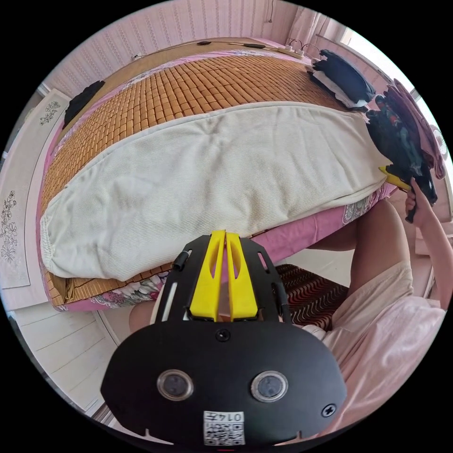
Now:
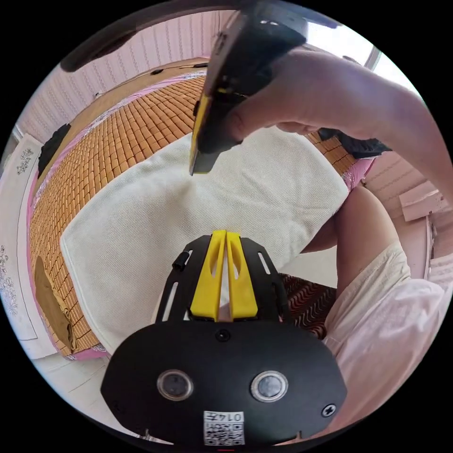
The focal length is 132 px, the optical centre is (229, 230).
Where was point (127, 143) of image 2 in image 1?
[174, 99]
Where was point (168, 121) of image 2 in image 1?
[220, 87]
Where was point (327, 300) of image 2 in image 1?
[336, 295]
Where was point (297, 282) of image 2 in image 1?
[306, 275]
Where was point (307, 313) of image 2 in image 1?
[312, 305]
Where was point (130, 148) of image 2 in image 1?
[178, 104]
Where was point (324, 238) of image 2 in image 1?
[343, 239]
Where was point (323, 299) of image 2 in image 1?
[333, 294]
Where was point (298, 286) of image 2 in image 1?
[307, 279]
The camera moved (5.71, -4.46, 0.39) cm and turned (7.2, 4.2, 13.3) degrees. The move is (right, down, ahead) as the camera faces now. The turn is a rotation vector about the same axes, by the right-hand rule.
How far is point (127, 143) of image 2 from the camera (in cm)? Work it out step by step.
Same point in image 1: (174, 99)
Lens distortion: too large to triangulate
Depth by eye ≈ 32.4 cm
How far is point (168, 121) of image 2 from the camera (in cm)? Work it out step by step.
Same point in image 1: (220, 87)
Lens distortion: too large to triangulate
Depth by eye ≈ 34.6 cm
